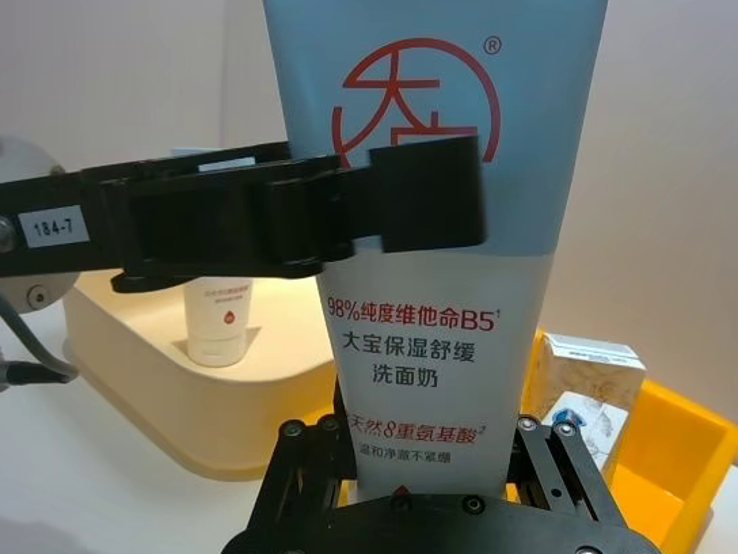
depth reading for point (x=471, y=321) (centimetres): 11.1
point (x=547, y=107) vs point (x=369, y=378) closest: point (x=547, y=107)
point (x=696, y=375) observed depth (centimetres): 43.2
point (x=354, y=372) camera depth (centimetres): 12.4
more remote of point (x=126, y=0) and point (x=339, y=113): point (x=126, y=0)
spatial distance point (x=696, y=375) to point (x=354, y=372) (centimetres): 41.9
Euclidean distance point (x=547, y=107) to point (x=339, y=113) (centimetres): 3.6
